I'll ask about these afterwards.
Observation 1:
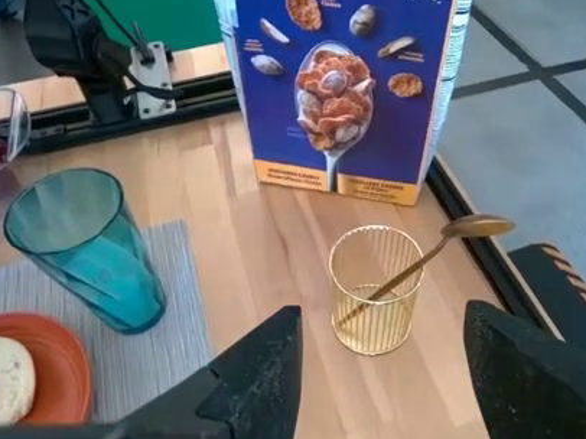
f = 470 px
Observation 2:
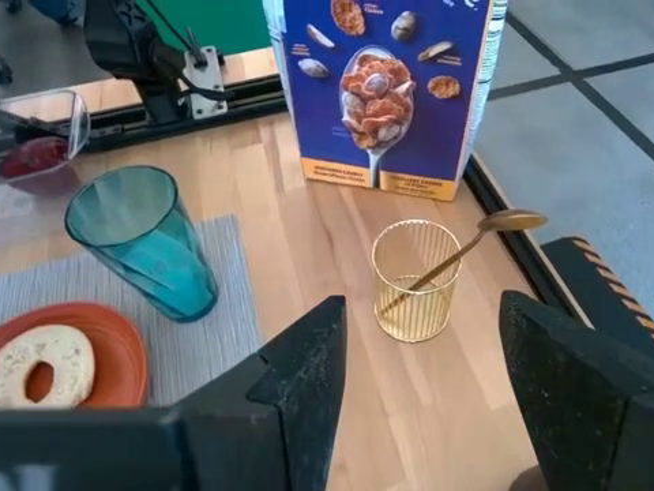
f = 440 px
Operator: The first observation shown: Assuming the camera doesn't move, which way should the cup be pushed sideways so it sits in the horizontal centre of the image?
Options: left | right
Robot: right
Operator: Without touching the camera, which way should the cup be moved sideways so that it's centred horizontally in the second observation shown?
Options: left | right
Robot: right
